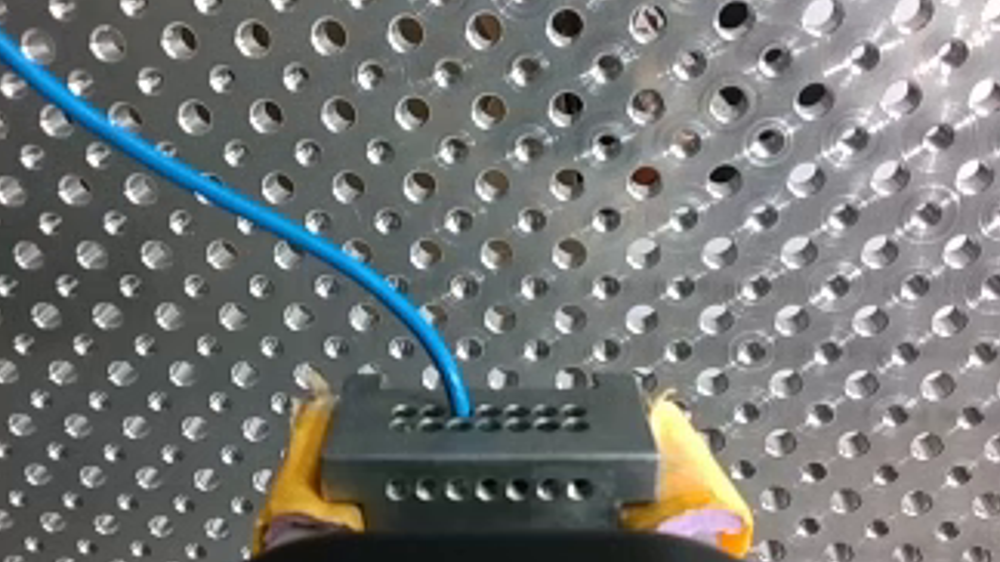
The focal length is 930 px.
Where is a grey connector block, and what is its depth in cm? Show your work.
Location: (538, 464)
Opposite edges: (322, 455), (655, 451)
Size in pixels = sqrt((655 - 322)^2 + (455 - 451)^2) = 333 px
Actual size: about 4.1 cm
Distance = focal length * actual size / size in pixels = 930 * 4.1 / 333 = 11.5 cm
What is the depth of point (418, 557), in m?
0.08
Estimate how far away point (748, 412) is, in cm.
27.3
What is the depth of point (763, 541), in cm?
29.1
